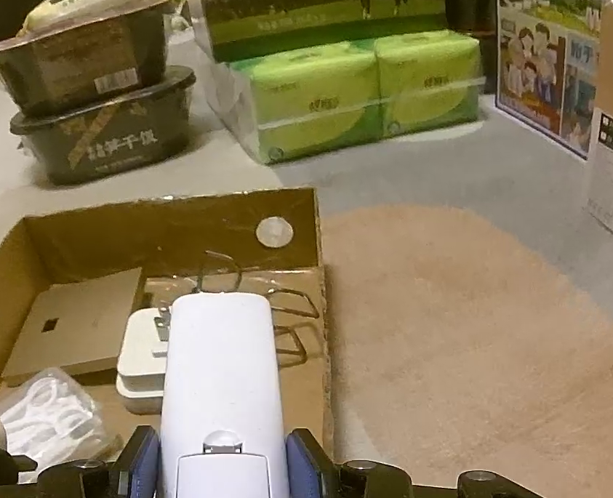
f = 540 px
Q1. is the camera less than 50 inches away from the spot at pixel (135,168)
A1. Yes

Q2. I want to know how far the spot at pixel (159,302) is from the camera. No need to be exact. Say it as you would aloud.
A2. Fourteen inches

Q3. distance camera the spot at pixel (198,267)
No need to be exact. Say it as you would aloud.
A3. Fifteen inches

Q4. Guess how far the spot at pixel (343,454) is from the lens. No need to be exact. Say it as you would aloud.
A4. Ten inches

Q5. Which object, the spot at pixel (602,34) or the spot at pixel (263,449), has more distance to the camera?
A5. The spot at pixel (602,34)

